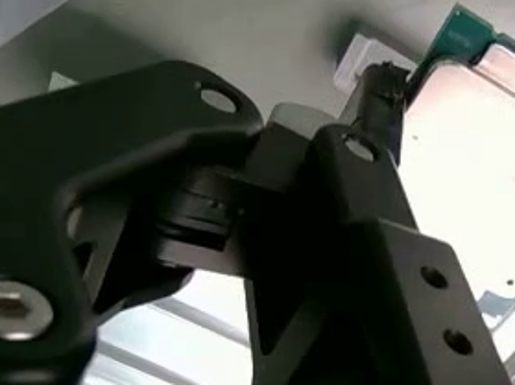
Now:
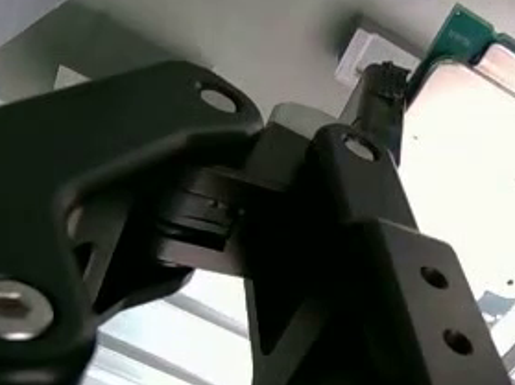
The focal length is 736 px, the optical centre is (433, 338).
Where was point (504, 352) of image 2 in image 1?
[507, 353]
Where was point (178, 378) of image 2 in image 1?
out of view
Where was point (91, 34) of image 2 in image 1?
[85, 39]
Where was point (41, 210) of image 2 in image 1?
on the gripper
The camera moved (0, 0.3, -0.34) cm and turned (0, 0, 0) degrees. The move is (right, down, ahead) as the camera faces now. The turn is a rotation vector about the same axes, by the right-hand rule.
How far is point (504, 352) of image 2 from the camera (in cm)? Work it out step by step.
Same point in image 1: (507, 353)
Lens distortion: small
With the camera's turn undone = (507, 353) rotated by (0, 0, 0) degrees = (507, 353)
Parallax in x = 507 - 504 = 3 px, too small to triangulate
Estimated depth ≈ 32.0 cm
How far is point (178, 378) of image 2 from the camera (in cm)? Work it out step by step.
Same point in image 1: out of view, so can't triangulate
Estimated depth ≈ 33.6 cm
